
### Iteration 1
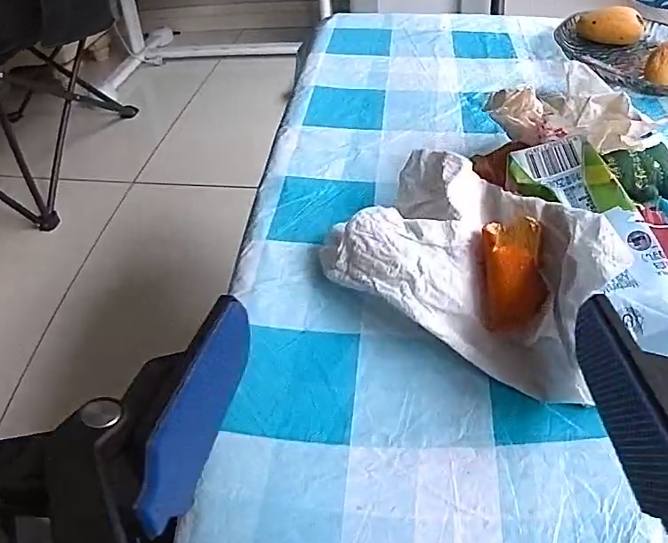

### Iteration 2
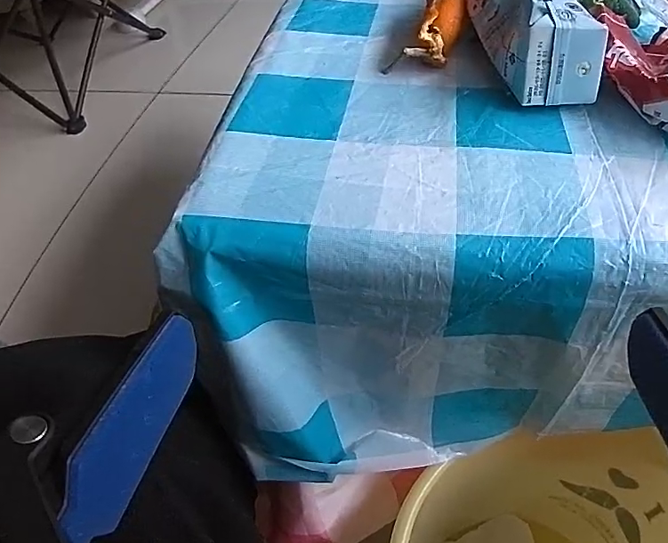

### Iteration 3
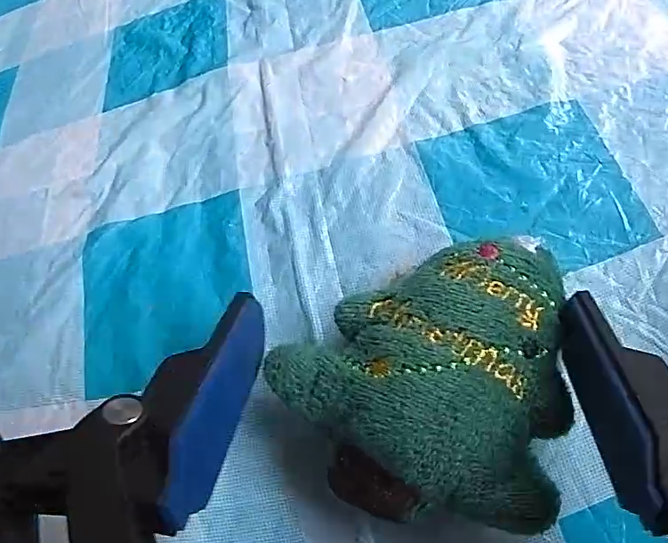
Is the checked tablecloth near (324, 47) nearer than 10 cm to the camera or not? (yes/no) no
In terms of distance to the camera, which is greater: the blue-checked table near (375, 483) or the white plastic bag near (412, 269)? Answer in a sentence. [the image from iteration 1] The white plastic bag is the more distant one.
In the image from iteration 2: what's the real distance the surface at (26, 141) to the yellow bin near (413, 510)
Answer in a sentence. It comes to 107.7 cm.
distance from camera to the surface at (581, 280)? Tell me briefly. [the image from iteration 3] 12.8 cm.
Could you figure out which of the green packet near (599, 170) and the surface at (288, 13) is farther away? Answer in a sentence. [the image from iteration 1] It's the surface at (288, 13).
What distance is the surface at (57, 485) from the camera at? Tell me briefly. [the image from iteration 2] Somewhere near 7.1 cm.
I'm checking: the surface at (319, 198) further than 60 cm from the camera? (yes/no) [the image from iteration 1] no
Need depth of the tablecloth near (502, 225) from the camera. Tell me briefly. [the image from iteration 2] About 20.2 cm.
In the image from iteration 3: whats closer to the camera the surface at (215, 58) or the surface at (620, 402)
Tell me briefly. Should be the surface at (620, 402).
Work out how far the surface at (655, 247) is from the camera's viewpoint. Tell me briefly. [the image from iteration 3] 12.6 cm, roughly.
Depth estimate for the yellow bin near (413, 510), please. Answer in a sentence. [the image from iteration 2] I'd say 29.6 cm.
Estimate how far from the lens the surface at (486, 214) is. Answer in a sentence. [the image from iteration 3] It's 14.2 cm away.
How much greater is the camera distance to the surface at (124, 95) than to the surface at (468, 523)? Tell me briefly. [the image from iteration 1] Roughly 114.9 cm.
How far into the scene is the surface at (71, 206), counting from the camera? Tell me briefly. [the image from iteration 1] About 103.0 cm from the camera.
